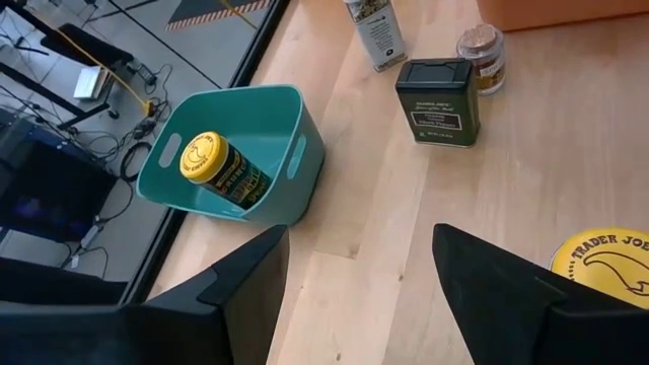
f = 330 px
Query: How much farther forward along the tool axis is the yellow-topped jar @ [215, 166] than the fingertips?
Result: ~18.2 centimetres
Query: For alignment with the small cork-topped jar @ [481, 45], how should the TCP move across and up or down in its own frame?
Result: 12.2 centimetres to the right, then 7.3 centimetres up
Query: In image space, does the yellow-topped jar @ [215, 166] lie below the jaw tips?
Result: no
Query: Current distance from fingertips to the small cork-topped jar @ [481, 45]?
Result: ~25.3 centimetres
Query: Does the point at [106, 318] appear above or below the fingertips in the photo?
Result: below
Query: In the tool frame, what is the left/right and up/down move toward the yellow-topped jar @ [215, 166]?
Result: 11.0 centimetres to the left, then 2.8 centimetres down
